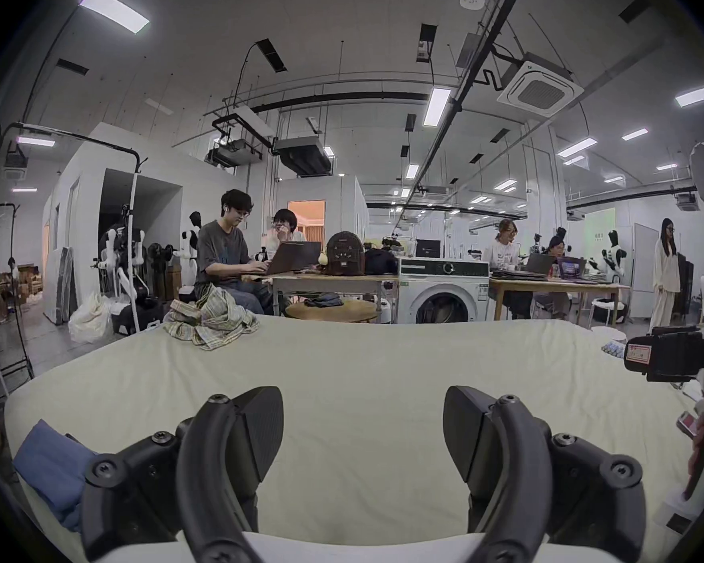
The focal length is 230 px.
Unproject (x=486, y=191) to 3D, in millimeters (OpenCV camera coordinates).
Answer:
(4861, -3304, 6959)

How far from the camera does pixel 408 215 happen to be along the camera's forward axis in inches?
303.33

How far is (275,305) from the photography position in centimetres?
164.9

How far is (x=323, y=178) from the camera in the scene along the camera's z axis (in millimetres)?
6022

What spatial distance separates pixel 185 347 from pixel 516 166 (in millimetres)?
8330

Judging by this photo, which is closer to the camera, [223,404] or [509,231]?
[223,404]

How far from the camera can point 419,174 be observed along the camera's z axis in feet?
22.252

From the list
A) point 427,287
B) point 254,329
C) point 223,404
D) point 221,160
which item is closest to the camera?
point 223,404

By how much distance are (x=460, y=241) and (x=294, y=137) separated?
21.050 feet

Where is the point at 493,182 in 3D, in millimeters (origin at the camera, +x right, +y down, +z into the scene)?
(5013, -3590, 6591)

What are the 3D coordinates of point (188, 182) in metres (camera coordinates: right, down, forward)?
(-3.519, -2.120, 3.779)

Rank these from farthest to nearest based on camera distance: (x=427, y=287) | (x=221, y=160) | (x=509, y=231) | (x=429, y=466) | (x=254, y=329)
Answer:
(x=221, y=160), (x=509, y=231), (x=427, y=287), (x=254, y=329), (x=429, y=466)

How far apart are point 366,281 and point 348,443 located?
108.2 centimetres

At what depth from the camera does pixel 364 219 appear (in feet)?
24.055

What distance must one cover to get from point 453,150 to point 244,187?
22.902ft

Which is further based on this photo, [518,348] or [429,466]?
[518,348]

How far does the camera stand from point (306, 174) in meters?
5.899

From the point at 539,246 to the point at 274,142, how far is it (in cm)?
704.5

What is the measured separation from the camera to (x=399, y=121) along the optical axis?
18.374 ft

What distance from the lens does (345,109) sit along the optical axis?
5.103m

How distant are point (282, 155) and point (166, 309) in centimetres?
416.1

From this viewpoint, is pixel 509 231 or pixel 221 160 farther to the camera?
pixel 221 160

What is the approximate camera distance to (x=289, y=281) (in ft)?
4.932
